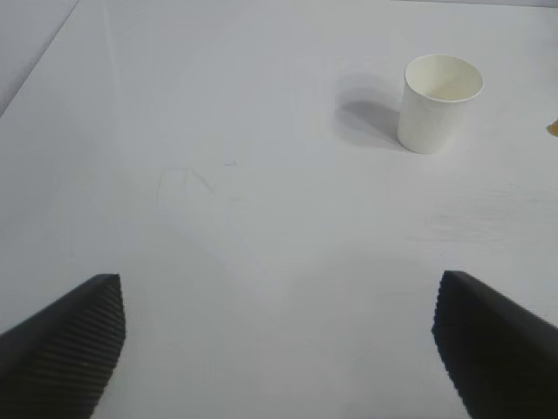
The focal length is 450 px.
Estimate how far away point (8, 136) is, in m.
0.504
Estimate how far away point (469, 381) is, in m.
0.107
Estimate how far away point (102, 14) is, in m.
0.658
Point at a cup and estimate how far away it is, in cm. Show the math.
Pixel: (442, 82)
Edges: (434, 152), (446, 55)
Apparent size = sqrt((446 - 434)^2 + (152 - 55)^2) = 98 px
Actual size ≈ 9.9 cm
Depth = focal length * actual size / apparent size = 450 * 9.9 / 98 = 45.5 cm
